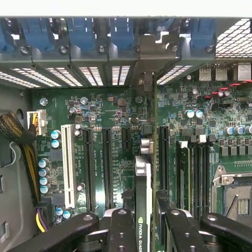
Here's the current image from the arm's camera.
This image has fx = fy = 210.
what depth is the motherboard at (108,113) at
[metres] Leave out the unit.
0.226
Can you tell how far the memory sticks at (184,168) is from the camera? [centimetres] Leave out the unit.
21.0
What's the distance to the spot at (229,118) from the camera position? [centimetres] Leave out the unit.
23.3
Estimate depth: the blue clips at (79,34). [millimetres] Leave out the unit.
101
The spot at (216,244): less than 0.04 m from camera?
no
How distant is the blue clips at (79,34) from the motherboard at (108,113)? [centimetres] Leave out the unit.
12.9
